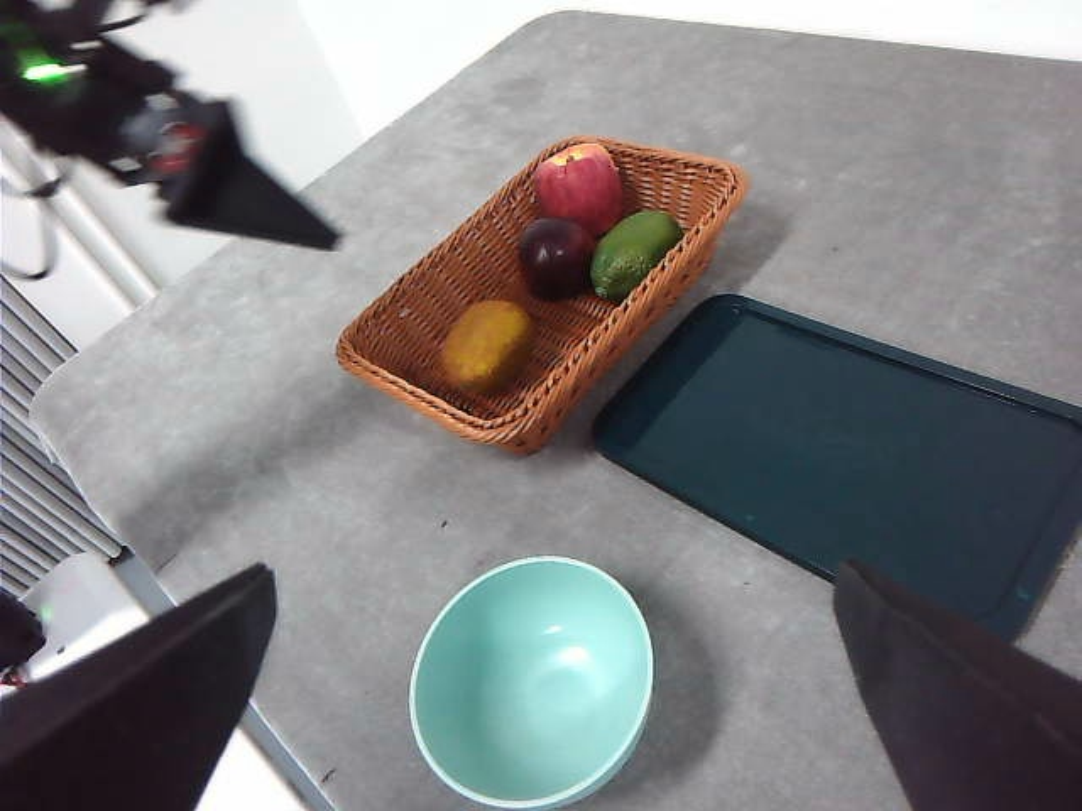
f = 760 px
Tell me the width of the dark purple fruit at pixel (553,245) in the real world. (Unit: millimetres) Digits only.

52

